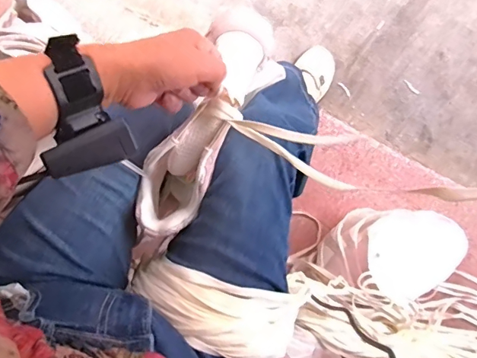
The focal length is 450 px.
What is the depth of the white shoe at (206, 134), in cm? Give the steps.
Edge pixels: (254, 9), (142, 238)
Physical span across the view ~ 26.7 cm
Apparent span = sqrt((254 - 142)**2 + (238 - 9)**2) = 255 px
Distance from the camera = focal length * physical span / apparent span = 450 * 26.7 / 255 = 47.1 cm
